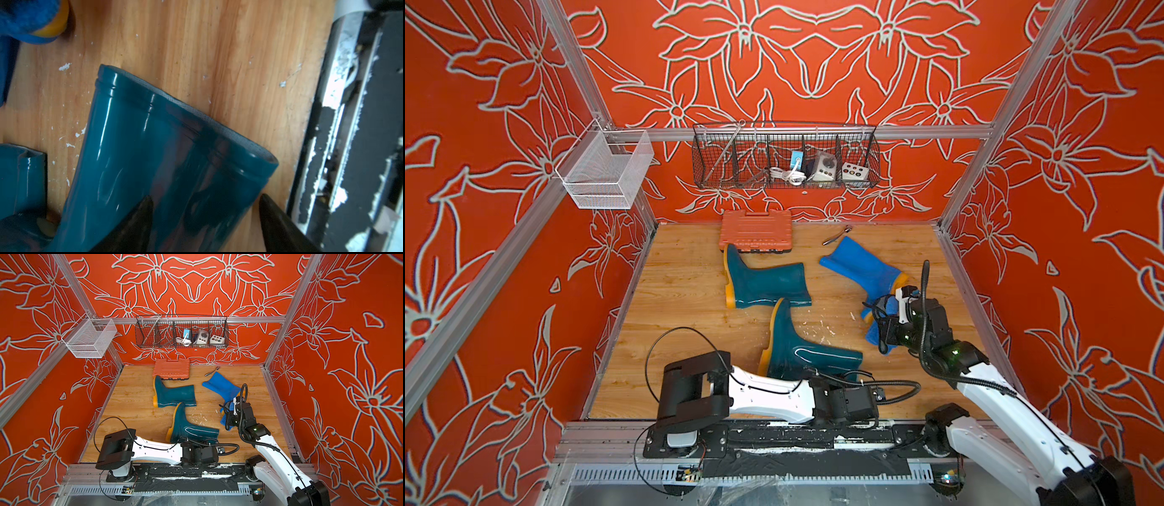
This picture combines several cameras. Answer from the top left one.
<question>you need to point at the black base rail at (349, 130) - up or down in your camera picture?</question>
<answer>To point right at the black base rail at (349, 130), the image-frame shift for the gripper is up.</answer>
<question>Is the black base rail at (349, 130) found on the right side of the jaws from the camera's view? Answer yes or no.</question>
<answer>yes</answer>
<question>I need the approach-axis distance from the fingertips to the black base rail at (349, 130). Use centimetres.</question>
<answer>Only counting the approach direction, the black base rail at (349, 130) is forward of the fingertip plane by 1.1cm.</answer>
